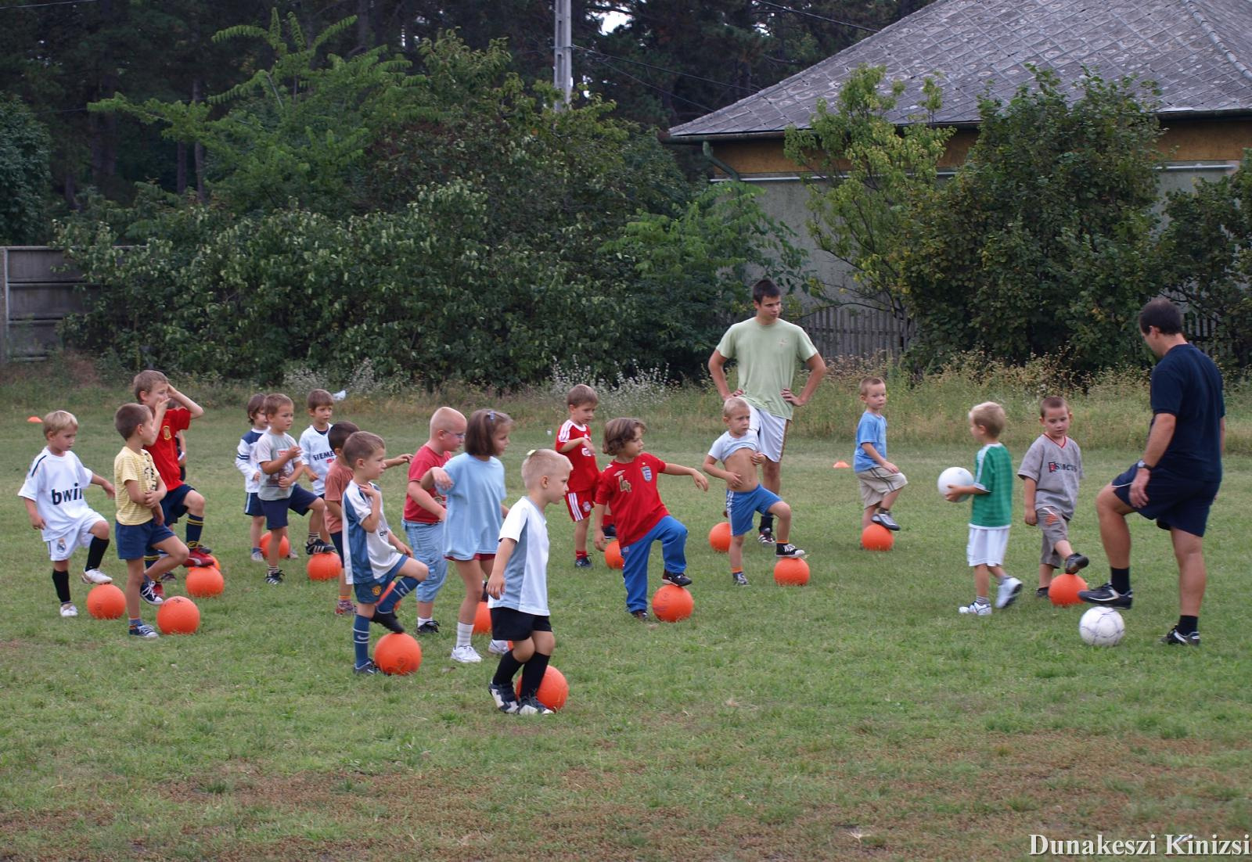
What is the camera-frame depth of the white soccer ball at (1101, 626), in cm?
1468.7
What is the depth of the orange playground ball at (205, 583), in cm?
1850.0
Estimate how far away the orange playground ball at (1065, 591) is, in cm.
1701.6
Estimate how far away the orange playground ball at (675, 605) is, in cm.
1668.7
